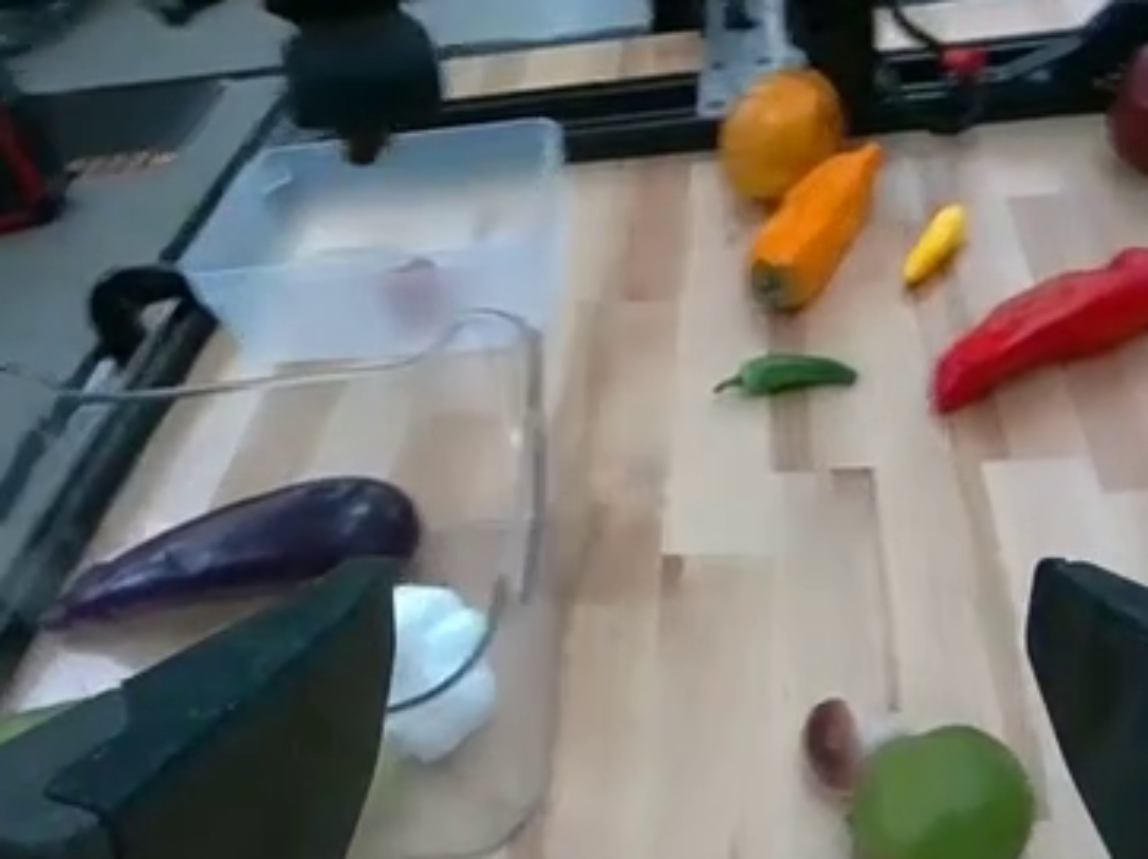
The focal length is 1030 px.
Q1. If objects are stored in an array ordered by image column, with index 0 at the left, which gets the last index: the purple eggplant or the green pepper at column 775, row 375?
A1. The green pepper.

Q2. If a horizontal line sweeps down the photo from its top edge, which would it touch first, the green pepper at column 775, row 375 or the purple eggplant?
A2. The green pepper.

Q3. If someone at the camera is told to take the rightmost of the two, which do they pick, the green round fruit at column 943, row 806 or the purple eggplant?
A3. The green round fruit.

